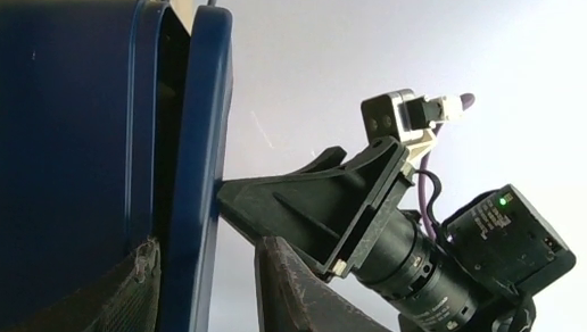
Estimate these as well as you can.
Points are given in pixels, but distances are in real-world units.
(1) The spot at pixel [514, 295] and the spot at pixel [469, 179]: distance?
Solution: 37.5 cm
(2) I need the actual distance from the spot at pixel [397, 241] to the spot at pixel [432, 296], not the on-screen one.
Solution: 5.4 cm
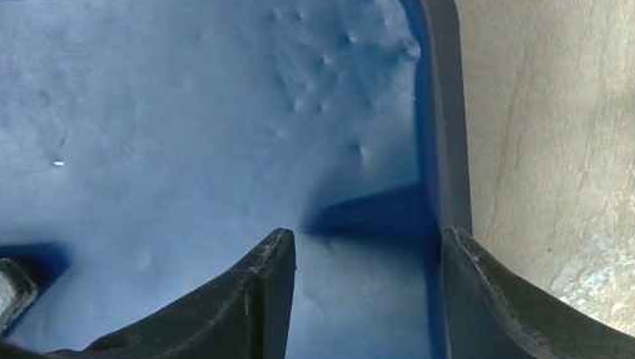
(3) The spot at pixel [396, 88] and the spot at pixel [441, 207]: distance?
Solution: 3.5 cm
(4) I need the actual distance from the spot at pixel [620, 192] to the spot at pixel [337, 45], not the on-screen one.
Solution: 11.4 cm
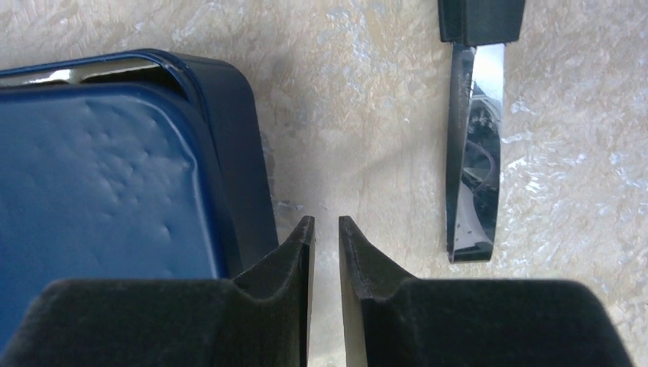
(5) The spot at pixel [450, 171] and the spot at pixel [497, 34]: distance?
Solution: 6.5 cm
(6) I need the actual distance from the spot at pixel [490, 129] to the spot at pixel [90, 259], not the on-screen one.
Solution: 16.9 cm
